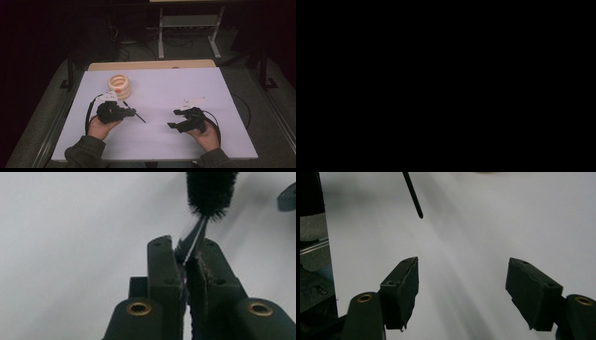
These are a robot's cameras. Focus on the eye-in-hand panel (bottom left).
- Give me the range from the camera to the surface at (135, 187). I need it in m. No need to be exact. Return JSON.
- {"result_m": 0.31}
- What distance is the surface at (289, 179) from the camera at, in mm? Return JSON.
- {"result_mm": 387}
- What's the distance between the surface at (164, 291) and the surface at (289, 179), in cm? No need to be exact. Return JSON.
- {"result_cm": 37}
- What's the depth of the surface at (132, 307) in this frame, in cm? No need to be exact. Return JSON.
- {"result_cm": 8}
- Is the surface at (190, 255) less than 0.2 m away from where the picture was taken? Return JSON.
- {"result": true}
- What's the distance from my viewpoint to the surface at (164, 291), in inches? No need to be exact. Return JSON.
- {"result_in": 3}
